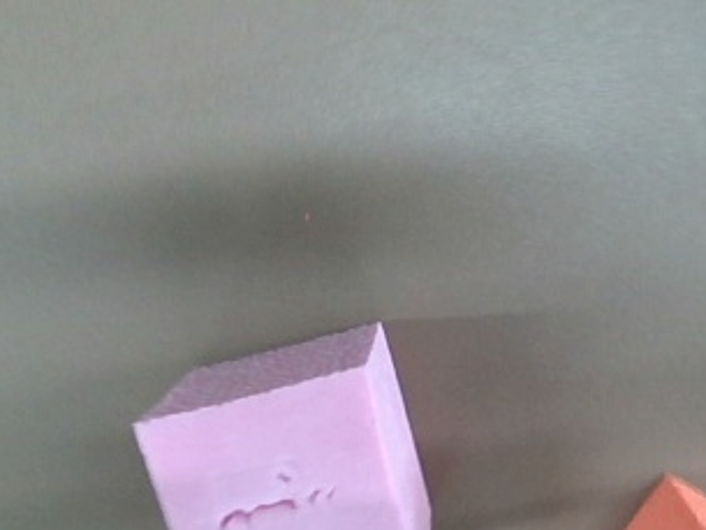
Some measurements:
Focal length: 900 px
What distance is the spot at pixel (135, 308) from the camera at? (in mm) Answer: 275 millimetres
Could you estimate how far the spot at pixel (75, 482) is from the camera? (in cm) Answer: 28.4 centimetres
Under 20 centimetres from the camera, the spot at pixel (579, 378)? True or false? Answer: False
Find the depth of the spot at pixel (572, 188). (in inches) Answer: 10.2 inches
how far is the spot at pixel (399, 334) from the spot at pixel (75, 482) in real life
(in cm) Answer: 11.3 centimetres
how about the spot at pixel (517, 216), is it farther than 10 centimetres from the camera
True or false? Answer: True
